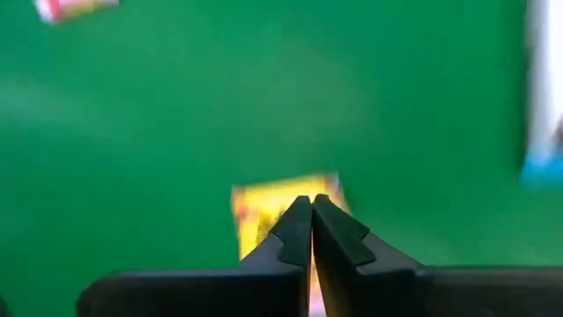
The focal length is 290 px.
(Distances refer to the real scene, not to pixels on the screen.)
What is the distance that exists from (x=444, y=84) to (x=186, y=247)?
0.18 metres

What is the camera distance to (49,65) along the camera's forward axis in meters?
0.23

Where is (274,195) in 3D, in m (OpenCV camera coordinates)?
(-0.007, 0.021, 0.160)

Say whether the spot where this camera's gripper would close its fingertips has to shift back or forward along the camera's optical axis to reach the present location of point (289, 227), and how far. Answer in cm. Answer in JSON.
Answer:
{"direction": "back", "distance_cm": 3.4}

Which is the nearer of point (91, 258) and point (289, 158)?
point (289, 158)

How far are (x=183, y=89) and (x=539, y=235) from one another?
197mm

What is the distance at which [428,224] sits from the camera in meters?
0.14

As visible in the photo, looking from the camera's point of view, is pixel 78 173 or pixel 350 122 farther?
pixel 78 173

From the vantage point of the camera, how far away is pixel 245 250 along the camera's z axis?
17.0 cm

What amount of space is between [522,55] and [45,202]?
13.99 inches

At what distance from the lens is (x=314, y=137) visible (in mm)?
151

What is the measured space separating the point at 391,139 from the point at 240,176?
8.8 centimetres

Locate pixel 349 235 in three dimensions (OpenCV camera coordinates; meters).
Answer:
(0.016, 0.019, 0.071)

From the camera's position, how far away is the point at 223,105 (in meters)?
0.17

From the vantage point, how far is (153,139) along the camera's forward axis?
19.5 centimetres

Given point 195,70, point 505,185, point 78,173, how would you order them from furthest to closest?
point 78,173
point 195,70
point 505,185

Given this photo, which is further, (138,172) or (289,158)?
(138,172)

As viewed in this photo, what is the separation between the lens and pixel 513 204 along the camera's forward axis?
0.12 meters

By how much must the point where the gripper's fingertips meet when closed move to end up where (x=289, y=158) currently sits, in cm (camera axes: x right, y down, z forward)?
(-0.8, -1.9, 4.8)

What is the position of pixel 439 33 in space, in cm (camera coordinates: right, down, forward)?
(6.6, -5.4, 12.2)

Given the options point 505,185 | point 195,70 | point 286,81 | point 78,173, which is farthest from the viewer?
point 78,173

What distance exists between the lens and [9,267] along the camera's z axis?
11.84 inches

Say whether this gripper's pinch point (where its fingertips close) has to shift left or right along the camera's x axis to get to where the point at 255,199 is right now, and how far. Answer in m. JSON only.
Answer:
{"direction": "left", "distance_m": 0.028}

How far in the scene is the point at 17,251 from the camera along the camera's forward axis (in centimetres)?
28.9

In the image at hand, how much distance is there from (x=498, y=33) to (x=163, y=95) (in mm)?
182

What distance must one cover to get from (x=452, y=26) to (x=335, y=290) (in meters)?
0.12

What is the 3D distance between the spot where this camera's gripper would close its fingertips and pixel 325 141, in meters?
0.05
